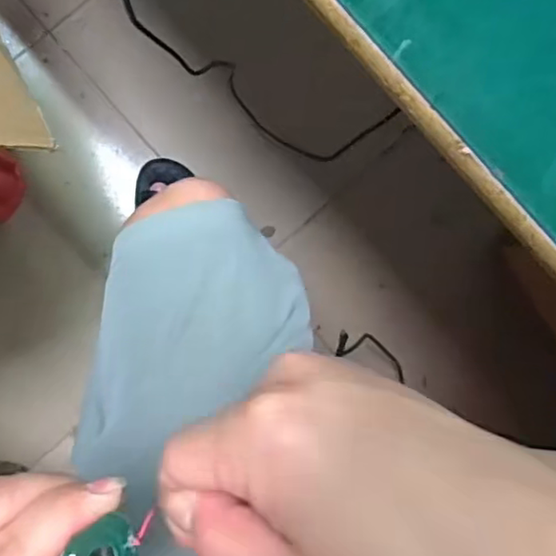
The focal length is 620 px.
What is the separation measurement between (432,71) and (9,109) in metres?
0.283

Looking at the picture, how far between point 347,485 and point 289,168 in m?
0.817

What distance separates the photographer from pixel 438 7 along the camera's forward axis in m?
0.235

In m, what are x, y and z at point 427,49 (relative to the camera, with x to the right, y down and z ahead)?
(0.055, -0.087, 0.234)

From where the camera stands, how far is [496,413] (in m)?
1.000

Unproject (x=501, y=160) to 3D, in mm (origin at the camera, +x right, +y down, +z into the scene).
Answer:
(81, -45, 239)

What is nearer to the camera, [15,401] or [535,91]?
[535,91]

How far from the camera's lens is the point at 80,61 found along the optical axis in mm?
941

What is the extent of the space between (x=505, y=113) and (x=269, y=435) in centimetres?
14.9

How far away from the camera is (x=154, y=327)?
0.419m

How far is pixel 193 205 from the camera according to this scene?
445 millimetres

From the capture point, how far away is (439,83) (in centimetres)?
23.4

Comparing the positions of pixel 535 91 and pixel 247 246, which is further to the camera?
pixel 247 246

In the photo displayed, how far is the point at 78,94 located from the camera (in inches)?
36.06

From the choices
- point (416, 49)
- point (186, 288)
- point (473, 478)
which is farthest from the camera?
point (186, 288)

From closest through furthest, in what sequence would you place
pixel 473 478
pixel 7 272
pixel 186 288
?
pixel 473 478 < pixel 186 288 < pixel 7 272

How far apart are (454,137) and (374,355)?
78.1 centimetres

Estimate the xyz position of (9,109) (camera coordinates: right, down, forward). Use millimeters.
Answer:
(-179, -113, 384)

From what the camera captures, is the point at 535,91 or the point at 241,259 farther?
the point at 241,259

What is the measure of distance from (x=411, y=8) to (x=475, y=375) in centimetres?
84.8

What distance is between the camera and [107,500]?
8.52 inches

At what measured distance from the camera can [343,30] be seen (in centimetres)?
23.4

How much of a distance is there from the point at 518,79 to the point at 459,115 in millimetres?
28
